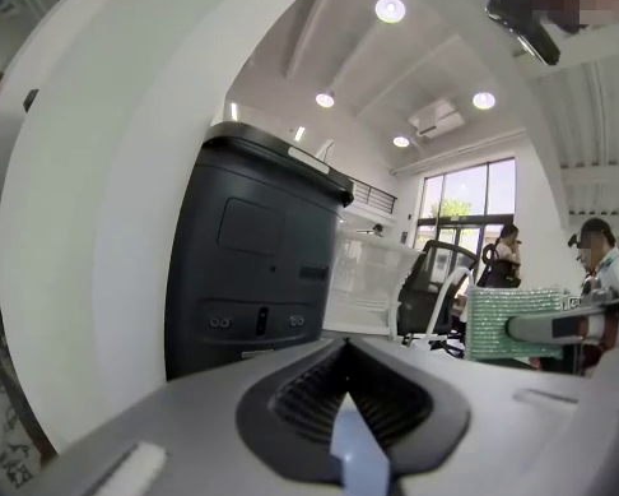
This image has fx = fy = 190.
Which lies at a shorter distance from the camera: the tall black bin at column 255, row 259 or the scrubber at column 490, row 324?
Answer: The scrubber.
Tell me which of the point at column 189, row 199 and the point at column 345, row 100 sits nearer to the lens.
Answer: The point at column 189, row 199.
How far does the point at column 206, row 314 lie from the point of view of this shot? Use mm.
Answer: 456 mm.
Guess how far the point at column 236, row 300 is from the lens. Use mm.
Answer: 488 mm.
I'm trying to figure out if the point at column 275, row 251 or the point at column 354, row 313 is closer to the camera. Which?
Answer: The point at column 275, row 251.
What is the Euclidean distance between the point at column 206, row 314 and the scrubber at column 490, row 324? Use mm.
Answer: 559 mm.
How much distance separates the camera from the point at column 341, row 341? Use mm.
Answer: 100 mm.
